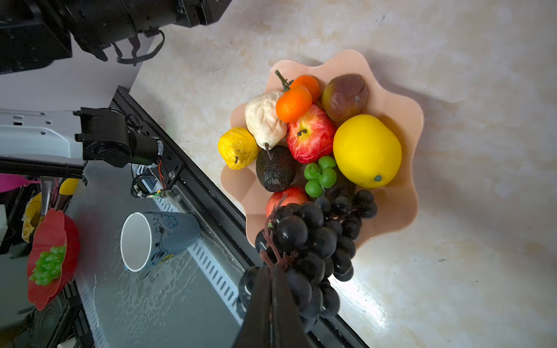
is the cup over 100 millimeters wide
no
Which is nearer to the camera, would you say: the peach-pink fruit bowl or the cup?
the peach-pink fruit bowl
